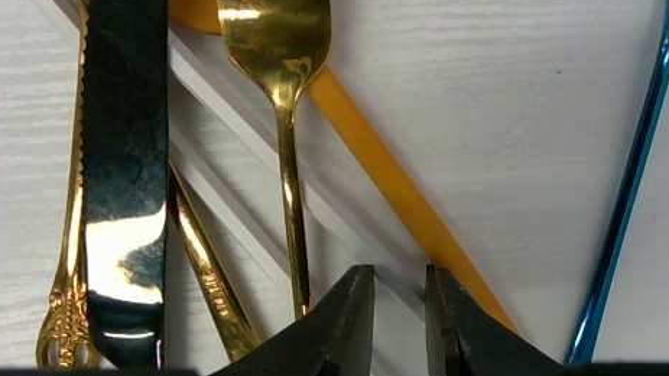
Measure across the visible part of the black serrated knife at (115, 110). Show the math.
Real span: about 1.7 cm
Opposite edges: (83, 110), (166, 110)
Span in the image = 166 - 83 = 83 px
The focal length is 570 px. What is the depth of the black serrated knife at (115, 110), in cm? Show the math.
Depth = focal length * real span / span in the image = 570 * 1.7 / 83 = 11.7 cm
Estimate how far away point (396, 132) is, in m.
0.143
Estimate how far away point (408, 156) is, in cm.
14.5
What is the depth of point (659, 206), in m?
0.158
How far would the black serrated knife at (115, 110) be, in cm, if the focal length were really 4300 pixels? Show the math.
Depth = focal length * real span / span in the image = 4300 * 1.7 / 83 = 88.1 cm
